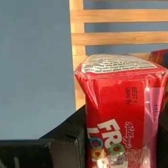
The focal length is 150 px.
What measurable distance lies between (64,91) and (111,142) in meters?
0.302

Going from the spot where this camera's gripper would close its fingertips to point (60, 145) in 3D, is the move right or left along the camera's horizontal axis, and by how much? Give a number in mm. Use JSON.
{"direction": "left", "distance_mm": 32}

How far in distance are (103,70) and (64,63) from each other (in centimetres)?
29.1

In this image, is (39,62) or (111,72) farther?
(39,62)

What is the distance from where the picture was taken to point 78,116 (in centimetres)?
8.1

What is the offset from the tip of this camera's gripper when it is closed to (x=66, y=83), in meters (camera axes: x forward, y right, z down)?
(0.258, -0.065, -0.018)

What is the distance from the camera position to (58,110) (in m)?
0.373

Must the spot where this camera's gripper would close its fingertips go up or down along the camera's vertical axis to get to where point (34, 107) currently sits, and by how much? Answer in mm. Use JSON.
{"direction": "down", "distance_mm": 37}

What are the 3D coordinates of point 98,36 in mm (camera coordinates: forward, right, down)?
(185, 19, -59)

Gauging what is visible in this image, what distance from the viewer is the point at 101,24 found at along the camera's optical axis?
0.345 metres

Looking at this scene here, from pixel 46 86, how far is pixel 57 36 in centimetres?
11.7

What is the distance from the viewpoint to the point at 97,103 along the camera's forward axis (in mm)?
69

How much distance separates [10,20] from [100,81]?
353 millimetres

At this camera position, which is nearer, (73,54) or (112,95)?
(112,95)

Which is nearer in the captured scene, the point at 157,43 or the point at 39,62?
the point at 157,43

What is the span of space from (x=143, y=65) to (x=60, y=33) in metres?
0.304

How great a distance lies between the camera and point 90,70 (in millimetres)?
75

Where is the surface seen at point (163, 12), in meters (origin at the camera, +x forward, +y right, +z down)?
(0.177, 0.101, -0.090)

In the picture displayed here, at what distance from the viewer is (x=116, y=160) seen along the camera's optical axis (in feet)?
0.239

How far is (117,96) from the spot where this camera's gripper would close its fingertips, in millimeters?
43

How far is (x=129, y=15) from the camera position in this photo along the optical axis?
0.585ft

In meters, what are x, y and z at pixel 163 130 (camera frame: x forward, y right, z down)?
(0.063, 0.036, 0.021)

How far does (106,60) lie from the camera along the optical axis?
3.50 inches

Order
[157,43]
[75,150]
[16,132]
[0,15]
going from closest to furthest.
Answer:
[75,150] < [157,43] < [0,15] < [16,132]

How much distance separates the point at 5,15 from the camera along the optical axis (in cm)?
34.6

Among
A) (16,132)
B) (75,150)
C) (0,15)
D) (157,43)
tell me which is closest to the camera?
(75,150)
